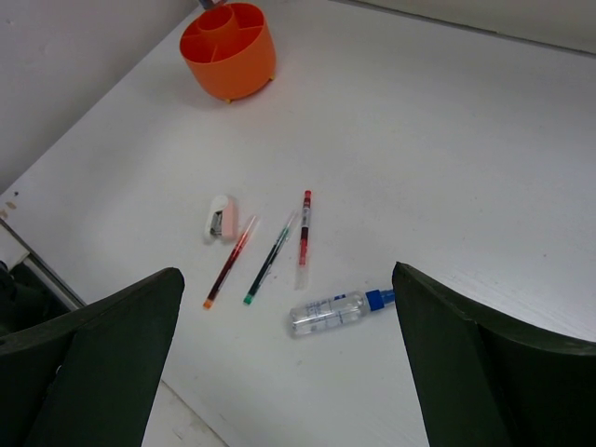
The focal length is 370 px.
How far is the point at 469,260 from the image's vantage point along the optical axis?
0.430m

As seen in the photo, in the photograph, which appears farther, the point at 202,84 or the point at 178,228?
the point at 202,84

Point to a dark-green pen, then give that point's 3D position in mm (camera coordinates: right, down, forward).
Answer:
(270, 259), at (-38, 44, 485)

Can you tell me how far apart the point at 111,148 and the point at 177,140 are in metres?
0.135

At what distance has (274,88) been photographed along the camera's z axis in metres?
0.636

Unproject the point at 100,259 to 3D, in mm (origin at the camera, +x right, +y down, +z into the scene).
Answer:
(-302, 50, 553)

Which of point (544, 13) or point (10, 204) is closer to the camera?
point (544, 13)

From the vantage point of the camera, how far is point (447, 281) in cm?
42.5

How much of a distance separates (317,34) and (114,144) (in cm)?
42.3

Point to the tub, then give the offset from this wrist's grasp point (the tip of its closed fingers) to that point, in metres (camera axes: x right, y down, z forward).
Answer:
(228, 47), offset (-0.107, -0.301, 0.427)

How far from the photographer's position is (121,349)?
9.9 centimetres

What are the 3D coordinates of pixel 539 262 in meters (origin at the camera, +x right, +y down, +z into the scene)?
(0.271, 0.041, 0.412)

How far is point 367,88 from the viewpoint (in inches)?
23.18

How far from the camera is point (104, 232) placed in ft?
1.889

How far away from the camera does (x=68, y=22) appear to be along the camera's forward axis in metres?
0.674

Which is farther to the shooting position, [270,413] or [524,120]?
[524,120]

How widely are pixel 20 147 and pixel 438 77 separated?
2.519ft

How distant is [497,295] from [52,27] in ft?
2.745

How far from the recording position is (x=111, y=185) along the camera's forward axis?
24.36 inches
